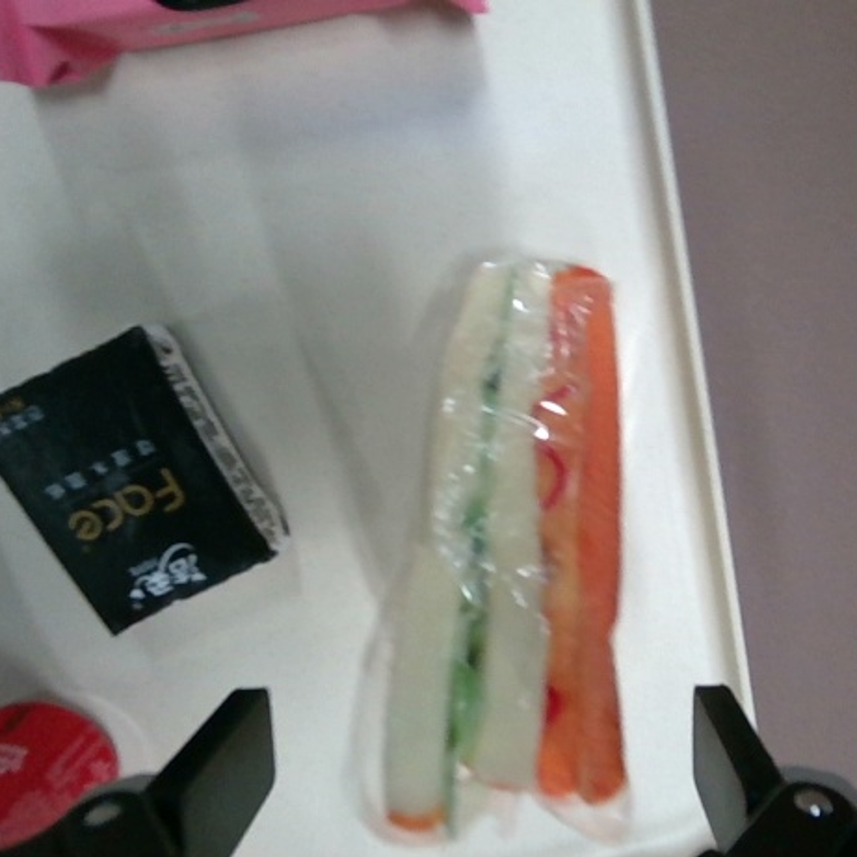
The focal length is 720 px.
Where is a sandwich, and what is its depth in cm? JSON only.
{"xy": [510, 558], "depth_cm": 17.5}
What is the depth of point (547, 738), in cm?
17.8
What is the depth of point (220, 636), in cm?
23.0
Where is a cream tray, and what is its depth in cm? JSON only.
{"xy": [359, 279], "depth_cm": 21.4}
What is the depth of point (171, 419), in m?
0.191
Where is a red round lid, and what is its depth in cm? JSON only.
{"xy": [15, 763], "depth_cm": 20.4}
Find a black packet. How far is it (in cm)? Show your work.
Pixel: (125, 474)
Opposite edges: (59, 364), (197, 594)
Apparent size = √((197 - 59)² + (594 - 364)²) = 268 px
True size ≈ 7.1 cm
Depth = focal length × true size / apparent size = 720 × 7.1 / 268 = 19.1 cm
